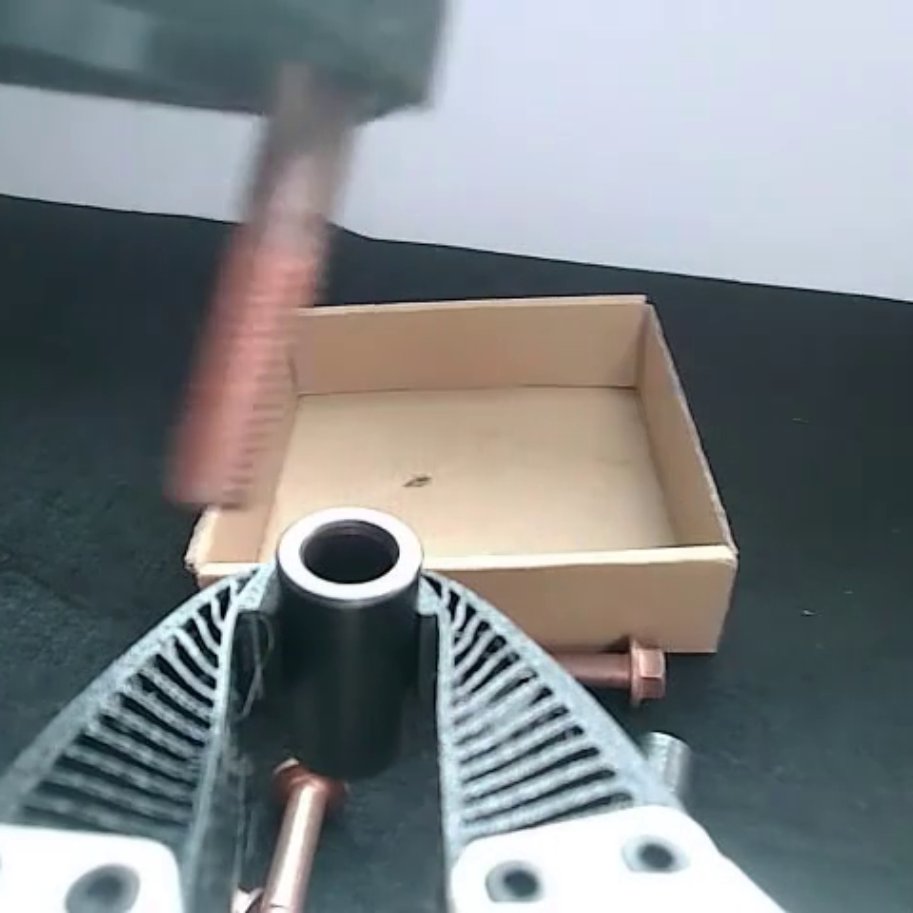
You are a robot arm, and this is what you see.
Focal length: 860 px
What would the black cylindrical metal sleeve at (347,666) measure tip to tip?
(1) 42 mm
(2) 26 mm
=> (1)
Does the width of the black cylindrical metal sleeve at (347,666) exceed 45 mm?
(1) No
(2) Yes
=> (1)
